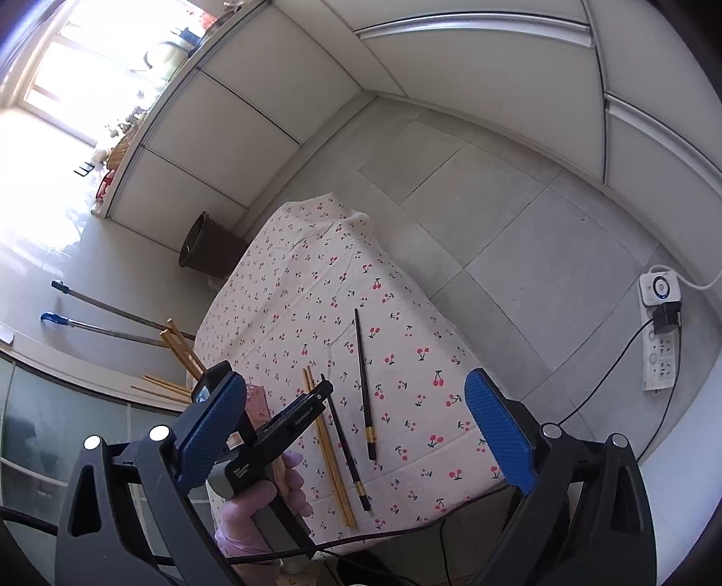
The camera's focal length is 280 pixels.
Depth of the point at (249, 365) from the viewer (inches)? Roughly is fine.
20
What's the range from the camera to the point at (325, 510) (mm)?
292
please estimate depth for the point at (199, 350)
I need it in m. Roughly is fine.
0.68
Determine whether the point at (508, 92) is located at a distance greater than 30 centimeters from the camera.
yes
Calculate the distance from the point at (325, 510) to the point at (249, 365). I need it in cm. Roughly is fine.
31
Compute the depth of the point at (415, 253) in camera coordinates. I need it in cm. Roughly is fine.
67
